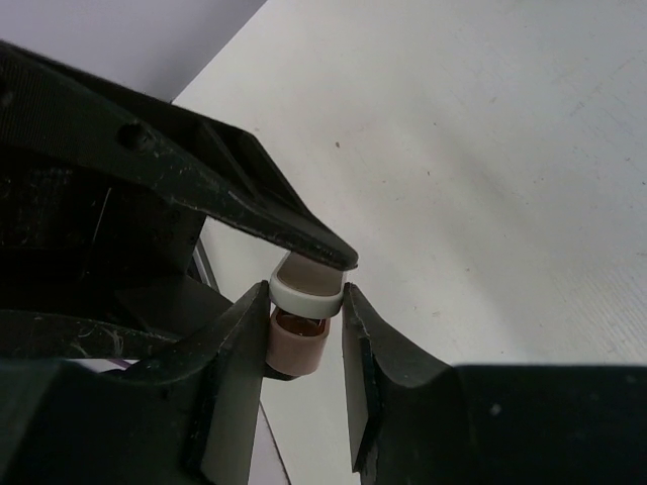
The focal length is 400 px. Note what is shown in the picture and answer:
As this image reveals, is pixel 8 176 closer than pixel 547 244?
Yes

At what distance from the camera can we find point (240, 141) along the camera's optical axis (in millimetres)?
171

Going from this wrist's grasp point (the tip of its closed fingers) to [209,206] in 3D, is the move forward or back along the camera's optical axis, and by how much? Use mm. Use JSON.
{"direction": "back", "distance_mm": 27}

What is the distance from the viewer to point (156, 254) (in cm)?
16.9

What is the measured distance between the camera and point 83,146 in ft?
0.355

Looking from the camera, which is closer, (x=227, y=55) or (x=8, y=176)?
(x=8, y=176)

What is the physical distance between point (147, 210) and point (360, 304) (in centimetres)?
9.5

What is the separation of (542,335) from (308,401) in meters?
0.214

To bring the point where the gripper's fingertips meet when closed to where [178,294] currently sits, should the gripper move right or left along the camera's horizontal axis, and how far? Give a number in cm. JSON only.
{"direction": "left", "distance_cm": 5.5}

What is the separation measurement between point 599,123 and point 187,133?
12.01 inches

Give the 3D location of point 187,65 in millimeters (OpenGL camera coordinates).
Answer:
(-206, 277, -593)

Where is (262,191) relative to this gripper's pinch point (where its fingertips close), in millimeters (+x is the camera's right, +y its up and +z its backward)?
(-17, 38, -3)

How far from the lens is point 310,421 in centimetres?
37.5

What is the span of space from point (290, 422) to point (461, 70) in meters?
0.372

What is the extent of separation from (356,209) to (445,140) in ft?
0.340

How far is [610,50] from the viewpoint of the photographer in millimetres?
303

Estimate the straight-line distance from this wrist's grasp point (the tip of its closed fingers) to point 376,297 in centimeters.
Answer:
22.4

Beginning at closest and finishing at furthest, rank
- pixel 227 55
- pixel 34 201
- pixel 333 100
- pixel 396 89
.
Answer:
1. pixel 34 201
2. pixel 396 89
3. pixel 333 100
4. pixel 227 55

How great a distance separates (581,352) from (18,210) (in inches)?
13.01

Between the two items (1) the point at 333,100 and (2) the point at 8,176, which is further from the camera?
(1) the point at 333,100

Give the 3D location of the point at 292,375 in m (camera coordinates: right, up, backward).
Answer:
(-0.011, -0.045, -0.140)

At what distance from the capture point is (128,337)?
0.429ft

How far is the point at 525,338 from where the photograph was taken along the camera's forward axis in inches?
11.73

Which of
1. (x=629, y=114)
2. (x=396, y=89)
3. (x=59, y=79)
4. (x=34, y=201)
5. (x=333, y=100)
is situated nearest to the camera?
(x=59, y=79)

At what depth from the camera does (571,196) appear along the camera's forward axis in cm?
29.9

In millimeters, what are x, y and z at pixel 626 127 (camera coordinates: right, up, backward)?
(223, 89, -289)

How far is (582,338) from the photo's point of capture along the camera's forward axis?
0.917ft
